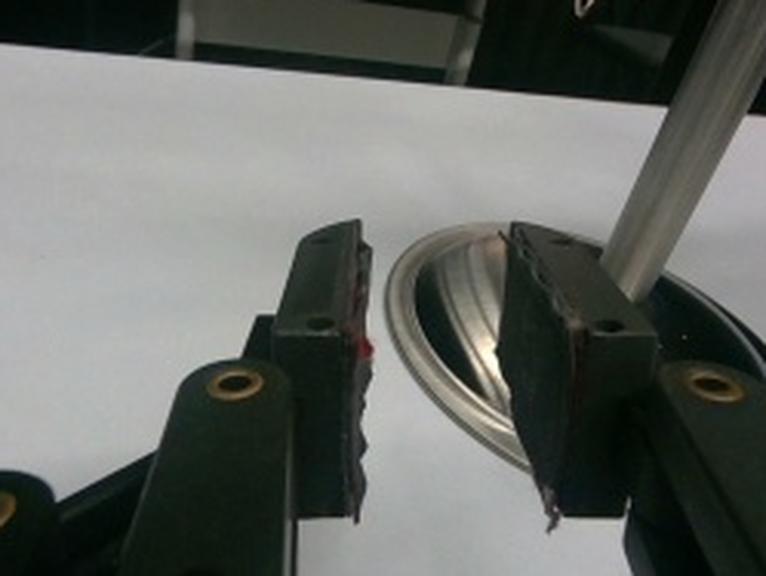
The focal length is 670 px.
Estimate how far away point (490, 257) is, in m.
0.258
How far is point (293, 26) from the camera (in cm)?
161.5
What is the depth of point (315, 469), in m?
0.079
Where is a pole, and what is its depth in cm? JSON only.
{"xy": [702, 121], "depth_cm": 18.7}
